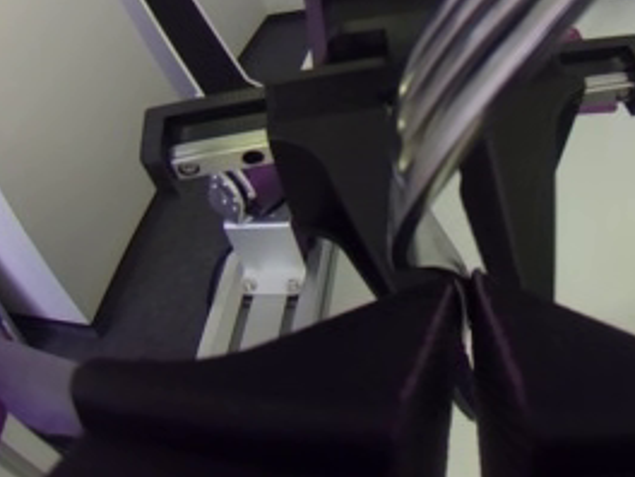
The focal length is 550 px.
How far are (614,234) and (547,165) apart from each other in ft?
1.313

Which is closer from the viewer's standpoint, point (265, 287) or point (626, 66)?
point (626, 66)

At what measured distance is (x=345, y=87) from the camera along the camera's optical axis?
13.9 centimetres

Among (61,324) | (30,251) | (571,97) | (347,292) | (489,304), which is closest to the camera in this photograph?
(489,304)

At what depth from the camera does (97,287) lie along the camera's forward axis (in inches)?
60.39

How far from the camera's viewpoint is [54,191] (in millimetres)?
1347

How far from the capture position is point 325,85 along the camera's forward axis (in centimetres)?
13.9

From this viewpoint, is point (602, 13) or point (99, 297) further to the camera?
point (99, 297)

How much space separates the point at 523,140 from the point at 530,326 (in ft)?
0.225

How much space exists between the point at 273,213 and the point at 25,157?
108.2 centimetres

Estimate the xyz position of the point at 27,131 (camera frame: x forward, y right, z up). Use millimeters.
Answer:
(1238, -754, 225)

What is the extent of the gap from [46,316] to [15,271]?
0.634ft

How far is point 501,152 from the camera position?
0.123 metres

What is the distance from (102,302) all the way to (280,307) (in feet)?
4.248

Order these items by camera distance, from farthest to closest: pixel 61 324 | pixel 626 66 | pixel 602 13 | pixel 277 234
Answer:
1. pixel 61 324
2. pixel 602 13
3. pixel 277 234
4. pixel 626 66

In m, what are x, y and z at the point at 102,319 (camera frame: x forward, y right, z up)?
(1.526, -0.645, -0.252)

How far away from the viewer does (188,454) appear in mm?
45

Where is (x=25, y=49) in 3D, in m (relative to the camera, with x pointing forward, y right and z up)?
(1.201, -0.779, 0.421)

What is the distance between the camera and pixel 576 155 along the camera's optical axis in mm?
546

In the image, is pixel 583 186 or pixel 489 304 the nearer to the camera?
pixel 489 304

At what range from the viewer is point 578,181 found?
518mm

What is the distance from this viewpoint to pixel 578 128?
57.8 cm

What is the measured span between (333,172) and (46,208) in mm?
1397
